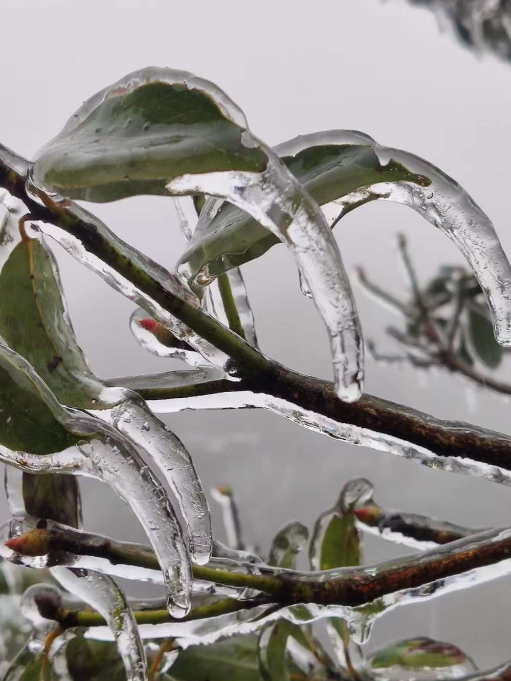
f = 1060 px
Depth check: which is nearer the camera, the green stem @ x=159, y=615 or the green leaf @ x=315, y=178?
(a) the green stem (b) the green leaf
b

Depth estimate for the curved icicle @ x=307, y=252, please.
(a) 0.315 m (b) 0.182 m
b

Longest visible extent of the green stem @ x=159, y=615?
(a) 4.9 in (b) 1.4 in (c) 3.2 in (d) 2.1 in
d

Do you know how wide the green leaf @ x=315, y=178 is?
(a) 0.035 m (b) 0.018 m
b

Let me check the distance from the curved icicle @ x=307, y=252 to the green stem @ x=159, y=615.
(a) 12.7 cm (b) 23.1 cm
a

